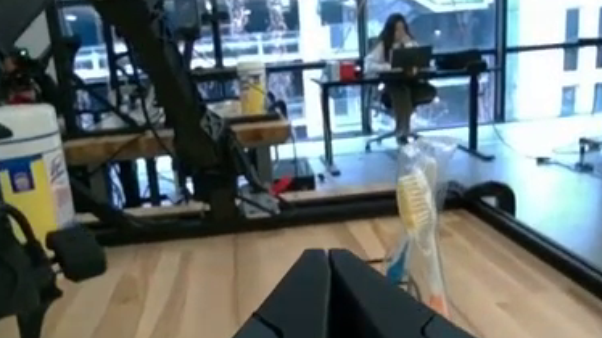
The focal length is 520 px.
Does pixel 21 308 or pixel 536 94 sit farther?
pixel 536 94

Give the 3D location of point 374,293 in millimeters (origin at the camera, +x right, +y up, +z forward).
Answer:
(12, -20, 83)

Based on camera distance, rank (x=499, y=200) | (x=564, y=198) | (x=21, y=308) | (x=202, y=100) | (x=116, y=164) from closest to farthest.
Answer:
(x=21, y=308)
(x=202, y=100)
(x=499, y=200)
(x=116, y=164)
(x=564, y=198)

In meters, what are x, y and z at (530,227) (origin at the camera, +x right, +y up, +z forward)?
(0.289, -0.075, 0.667)

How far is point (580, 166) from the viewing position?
376.0 centimetres

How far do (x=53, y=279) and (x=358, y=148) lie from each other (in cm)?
413.9

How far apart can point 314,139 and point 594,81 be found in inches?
107.74

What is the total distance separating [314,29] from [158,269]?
433.1 centimetres

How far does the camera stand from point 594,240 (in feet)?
8.39

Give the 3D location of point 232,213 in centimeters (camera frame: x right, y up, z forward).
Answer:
(-10.1, -6.5, 76.5)

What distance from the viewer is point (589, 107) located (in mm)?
5139

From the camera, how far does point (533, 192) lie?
333.5cm

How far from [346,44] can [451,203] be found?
4.18 metres

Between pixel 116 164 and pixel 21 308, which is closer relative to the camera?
pixel 21 308

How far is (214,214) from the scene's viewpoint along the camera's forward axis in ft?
2.50

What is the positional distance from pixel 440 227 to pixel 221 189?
0.31 meters

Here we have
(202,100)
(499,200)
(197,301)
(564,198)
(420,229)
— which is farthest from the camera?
(564,198)

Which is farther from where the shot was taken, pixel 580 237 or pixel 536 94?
pixel 536 94

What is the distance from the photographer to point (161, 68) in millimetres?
634

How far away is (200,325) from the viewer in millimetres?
508

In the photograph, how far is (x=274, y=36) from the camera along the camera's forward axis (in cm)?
471.6

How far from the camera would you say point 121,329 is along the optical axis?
509 mm

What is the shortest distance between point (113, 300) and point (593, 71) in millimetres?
5458
